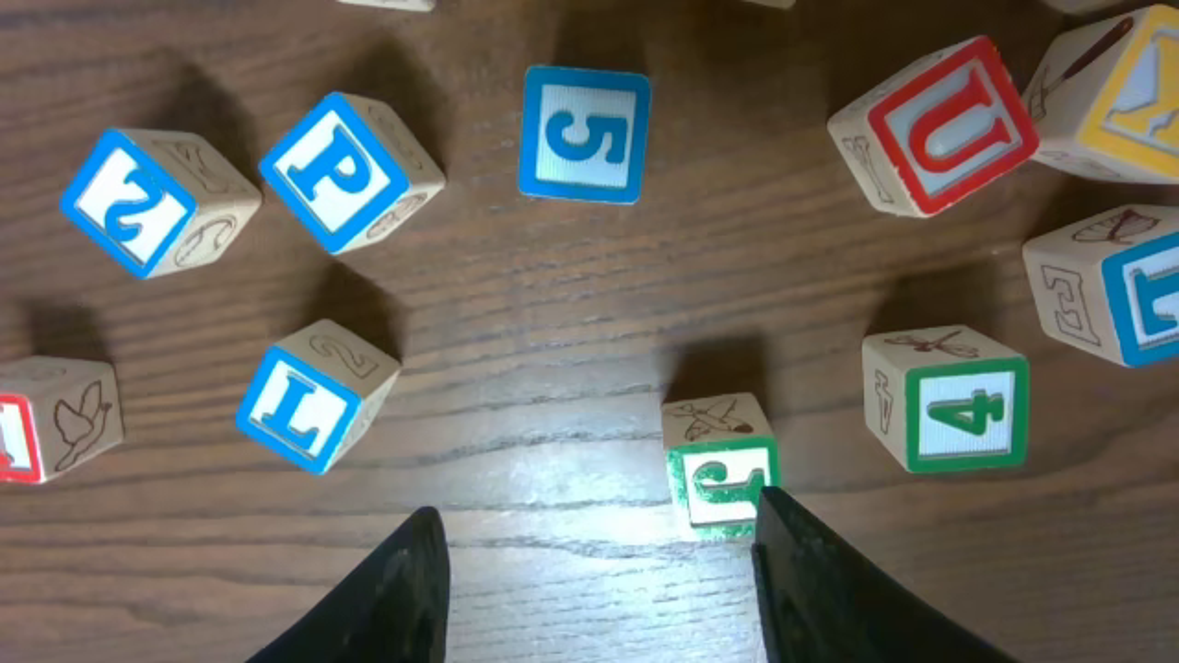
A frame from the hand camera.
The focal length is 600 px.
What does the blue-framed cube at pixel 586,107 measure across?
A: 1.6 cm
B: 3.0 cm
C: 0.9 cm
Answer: B
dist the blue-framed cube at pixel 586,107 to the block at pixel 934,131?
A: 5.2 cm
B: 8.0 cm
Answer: B
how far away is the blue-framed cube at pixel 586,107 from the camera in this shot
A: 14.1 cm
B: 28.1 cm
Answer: A
